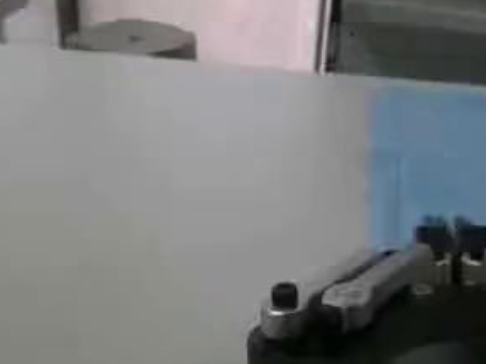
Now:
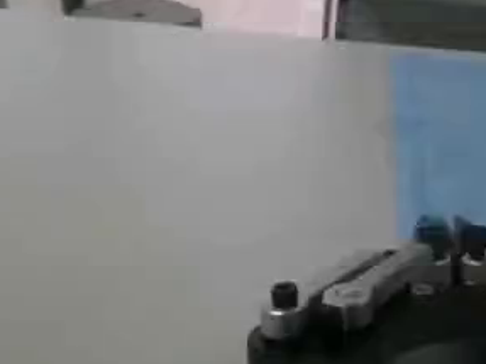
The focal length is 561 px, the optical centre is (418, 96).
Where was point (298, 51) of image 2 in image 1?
[287, 83]
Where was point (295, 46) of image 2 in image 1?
[284, 79]
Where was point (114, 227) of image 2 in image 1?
[106, 257]
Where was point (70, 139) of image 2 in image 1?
[66, 172]
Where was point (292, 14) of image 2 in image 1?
[285, 37]
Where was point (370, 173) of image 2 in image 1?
[350, 204]
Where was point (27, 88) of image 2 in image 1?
[26, 121]
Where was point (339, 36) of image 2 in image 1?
[330, 64]
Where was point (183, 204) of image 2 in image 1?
[172, 234]
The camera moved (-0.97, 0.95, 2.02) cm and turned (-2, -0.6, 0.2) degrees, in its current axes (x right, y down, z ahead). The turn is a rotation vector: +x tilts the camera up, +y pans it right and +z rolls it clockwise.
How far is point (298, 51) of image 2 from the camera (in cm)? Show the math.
Same point in image 1: (287, 83)
Lens distortion: small
With the camera's turn undone = (287, 83) rotated by (2, 0.6, -0.2) degrees = (293, 64)
Disparity in y = 64 - 51 = 13 px
Pixels from centre = 64 - 96 = -32 px
Depth = (focal length * move down - pixels from centre * move ahead) / disparity = (561 * 0.95 - (-32) * 2.02) / 13 = (532.95 - (-64.64)) / 13 = 597.59 / 13 = 46.0 cm
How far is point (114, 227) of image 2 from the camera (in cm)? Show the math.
Same point in image 1: (106, 257)
Lens distortion: small
With the camera's turn undone = (106, 257) rotated by (2, 0.6, -0.2) degrees = (117, 236)
Disparity in y = 236 - 227 = 9 px, too small to triangulate
Depth by eye ≈ 24.8 cm
